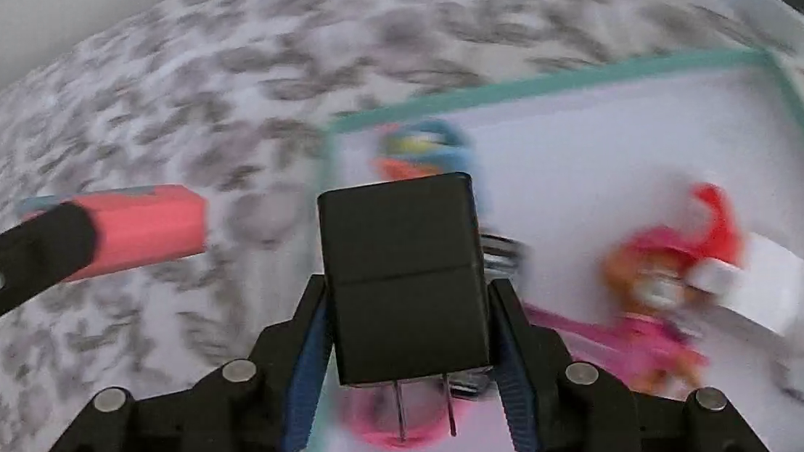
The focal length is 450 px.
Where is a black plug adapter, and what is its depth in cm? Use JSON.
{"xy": [401, 276], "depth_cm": 9.9}
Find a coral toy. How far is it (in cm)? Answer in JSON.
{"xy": [144, 229], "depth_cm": 11.4}
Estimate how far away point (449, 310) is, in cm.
9.6
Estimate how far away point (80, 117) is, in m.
0.424
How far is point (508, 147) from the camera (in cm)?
24.7
